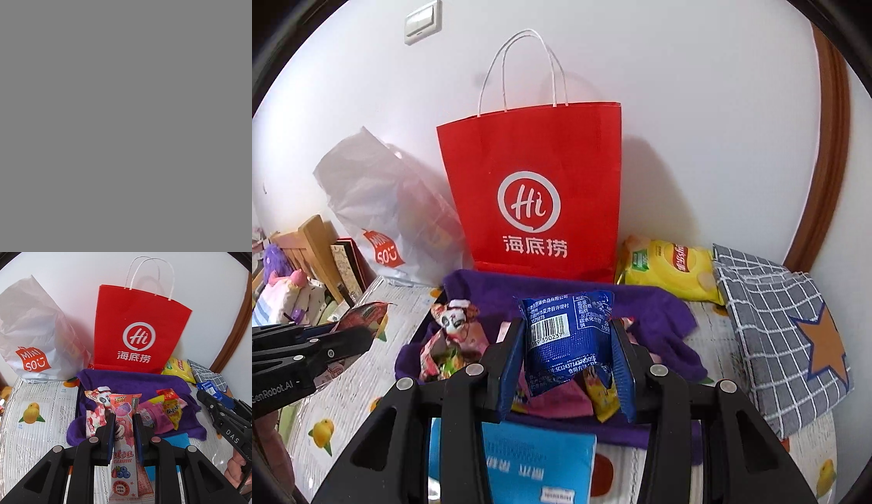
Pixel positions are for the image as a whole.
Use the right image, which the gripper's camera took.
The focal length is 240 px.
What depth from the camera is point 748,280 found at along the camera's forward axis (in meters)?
0.34

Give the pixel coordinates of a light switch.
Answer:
(422, 23)

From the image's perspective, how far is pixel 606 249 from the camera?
30.8 cm

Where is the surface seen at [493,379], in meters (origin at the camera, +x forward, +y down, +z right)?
(0.073, 0.040, -0.025)

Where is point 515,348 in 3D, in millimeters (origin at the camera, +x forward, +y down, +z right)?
(94, 35, -21)

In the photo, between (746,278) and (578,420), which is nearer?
(578,420)

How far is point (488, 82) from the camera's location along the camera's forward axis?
0.942 feet

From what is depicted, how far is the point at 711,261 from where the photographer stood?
0.36m

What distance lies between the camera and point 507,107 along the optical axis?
1.038ft

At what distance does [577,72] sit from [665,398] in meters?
0.39

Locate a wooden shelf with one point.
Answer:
(310, 241)

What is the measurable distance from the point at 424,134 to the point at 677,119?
0.45 m

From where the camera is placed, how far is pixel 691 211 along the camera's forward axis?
0.38 meters

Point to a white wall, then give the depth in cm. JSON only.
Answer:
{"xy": [697, 116], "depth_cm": 28.1}

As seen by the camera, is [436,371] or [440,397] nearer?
[440,397]

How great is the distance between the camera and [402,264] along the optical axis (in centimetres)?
34.4

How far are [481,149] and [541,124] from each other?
0.08 metres

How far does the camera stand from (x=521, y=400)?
0.22 metres

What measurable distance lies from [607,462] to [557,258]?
0.869 ft

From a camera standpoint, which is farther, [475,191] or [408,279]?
[408,279]
